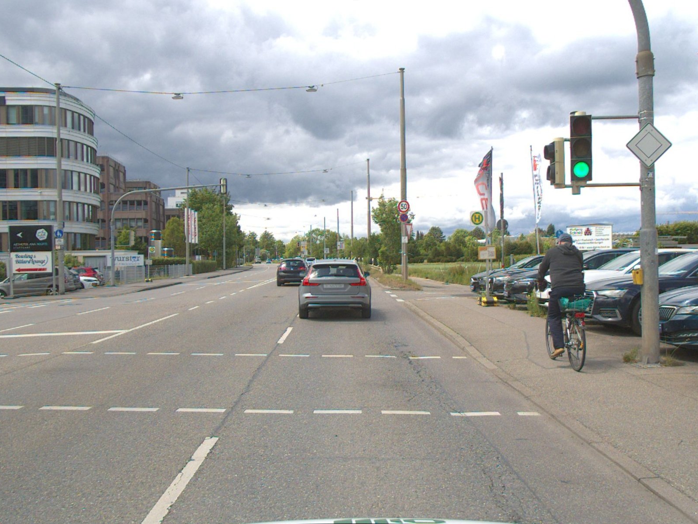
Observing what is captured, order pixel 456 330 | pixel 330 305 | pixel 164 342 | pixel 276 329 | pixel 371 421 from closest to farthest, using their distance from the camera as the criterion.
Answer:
pixel 371 421
pixel 164 342
pixel 456 330
pixel 276 329
pixel 330 305

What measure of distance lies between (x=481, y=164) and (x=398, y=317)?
7790mm

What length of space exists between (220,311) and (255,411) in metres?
14.0

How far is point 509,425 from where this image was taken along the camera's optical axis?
266 inches

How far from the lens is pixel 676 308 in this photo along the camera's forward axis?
9568 mm

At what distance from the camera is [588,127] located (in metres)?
9.01

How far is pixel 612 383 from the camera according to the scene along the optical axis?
8224 millimetres

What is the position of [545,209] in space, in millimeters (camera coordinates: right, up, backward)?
(11431, 2908, -40906)

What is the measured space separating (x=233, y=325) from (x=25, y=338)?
4457 millimetres

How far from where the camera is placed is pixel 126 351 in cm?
1179

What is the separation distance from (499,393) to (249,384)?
3.03 m

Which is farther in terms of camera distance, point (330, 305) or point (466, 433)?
point (330, 305)

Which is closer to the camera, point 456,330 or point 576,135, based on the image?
point 576,135

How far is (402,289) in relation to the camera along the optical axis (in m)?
33.7

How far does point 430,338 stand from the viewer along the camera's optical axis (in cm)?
1391

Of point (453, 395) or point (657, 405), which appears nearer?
point (657, 405)

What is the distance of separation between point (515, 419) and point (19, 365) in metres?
7.33

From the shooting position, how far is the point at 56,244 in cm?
3516

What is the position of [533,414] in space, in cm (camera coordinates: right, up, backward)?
(186, -146, -710)

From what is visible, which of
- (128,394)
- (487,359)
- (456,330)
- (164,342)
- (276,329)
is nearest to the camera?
(128,394)

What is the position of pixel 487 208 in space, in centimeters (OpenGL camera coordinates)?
(475, 174, -2405)

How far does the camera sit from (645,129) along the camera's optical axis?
9254mm

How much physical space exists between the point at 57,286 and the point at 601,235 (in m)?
28.4
